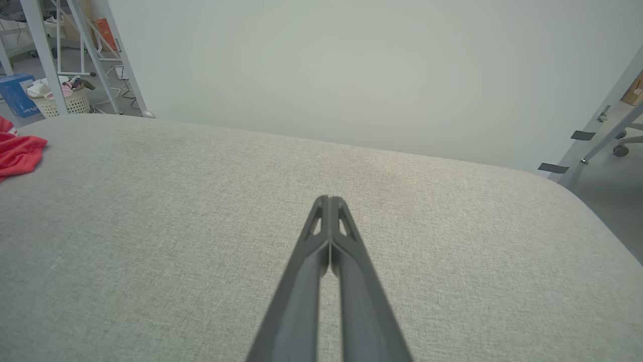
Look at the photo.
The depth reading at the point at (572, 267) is 26.8 centimeters.
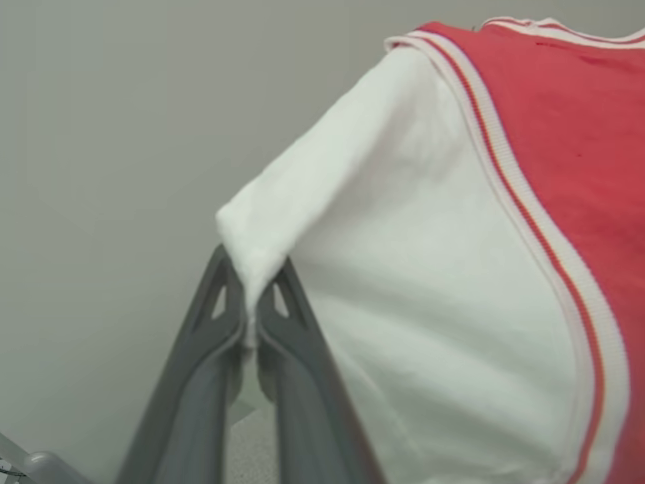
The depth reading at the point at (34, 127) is 39.0 centimeters.
